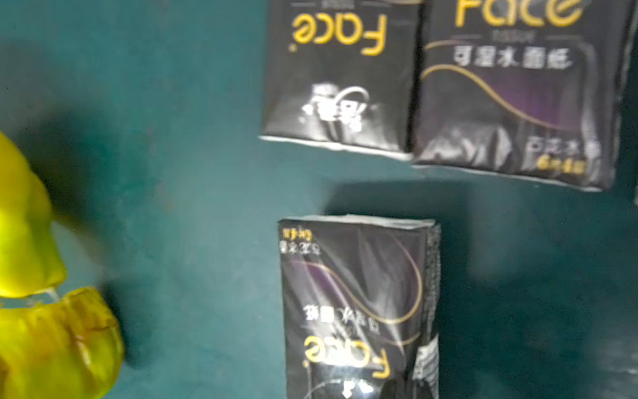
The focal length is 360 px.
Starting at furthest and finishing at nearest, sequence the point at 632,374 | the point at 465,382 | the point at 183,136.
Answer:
the point at 183,136
the point at 465,382
the point at 632,374

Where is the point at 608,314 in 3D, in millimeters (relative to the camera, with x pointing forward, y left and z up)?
(86, -80, -30)

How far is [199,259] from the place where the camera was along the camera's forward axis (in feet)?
0.517

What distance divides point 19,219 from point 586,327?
0.196 metres

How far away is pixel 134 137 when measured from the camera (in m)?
0.169

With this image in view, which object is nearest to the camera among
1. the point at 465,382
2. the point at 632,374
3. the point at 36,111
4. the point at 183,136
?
the point at 632,374

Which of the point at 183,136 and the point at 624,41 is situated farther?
the point at 183,136

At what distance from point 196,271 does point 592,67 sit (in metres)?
0.149

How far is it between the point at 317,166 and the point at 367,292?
0.050 meters

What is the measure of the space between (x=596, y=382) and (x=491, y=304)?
0.113 feet

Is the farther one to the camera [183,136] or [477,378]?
[183,136]

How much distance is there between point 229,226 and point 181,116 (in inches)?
1.78

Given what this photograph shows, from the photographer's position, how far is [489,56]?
0.249ft

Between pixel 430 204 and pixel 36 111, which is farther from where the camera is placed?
pixel 36 111

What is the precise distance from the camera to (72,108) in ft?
0.610

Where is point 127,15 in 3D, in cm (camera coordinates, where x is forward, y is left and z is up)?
(16.5, 7.5, 6.9)

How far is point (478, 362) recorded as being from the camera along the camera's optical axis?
0.105 m

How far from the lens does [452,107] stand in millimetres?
81

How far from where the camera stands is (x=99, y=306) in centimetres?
17.6

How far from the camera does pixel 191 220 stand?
0.158 m

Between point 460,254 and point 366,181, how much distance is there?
0.037 m

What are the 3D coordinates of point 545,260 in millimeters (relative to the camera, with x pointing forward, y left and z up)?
(94, -65, -17)

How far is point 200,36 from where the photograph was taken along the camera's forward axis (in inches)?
5.83
